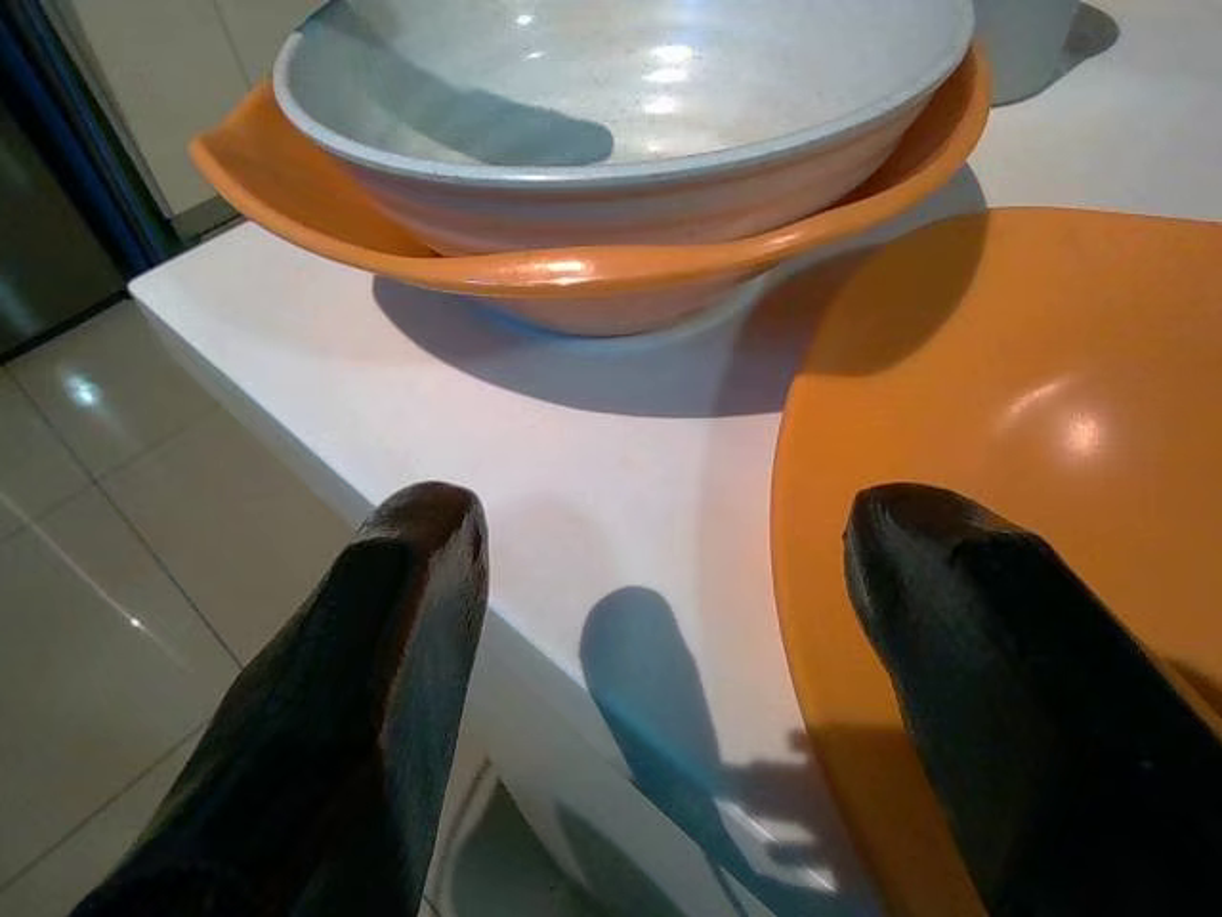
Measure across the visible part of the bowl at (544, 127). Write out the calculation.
Actual size ~ 12.3 cm
Edges: (296, 127), (905, 127)
Apparent size = 905 - 296 = 609 px
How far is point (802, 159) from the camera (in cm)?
13.5
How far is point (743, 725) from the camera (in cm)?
13.8
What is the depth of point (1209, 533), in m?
0.150
